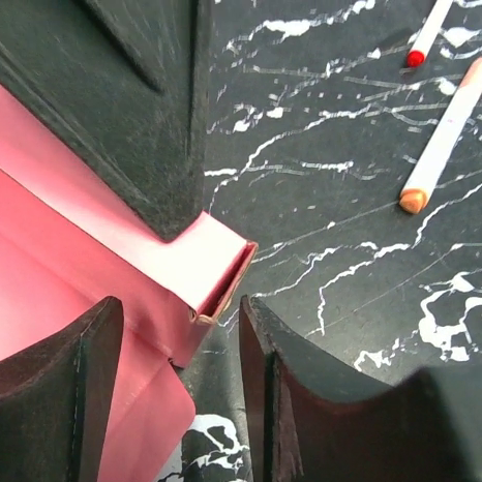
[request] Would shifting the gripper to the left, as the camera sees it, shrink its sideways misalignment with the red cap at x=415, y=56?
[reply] no
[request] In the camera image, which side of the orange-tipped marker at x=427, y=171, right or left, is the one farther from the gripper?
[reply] right
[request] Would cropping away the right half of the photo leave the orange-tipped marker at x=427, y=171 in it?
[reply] no
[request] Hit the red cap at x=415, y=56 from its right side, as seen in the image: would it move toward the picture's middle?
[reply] yes
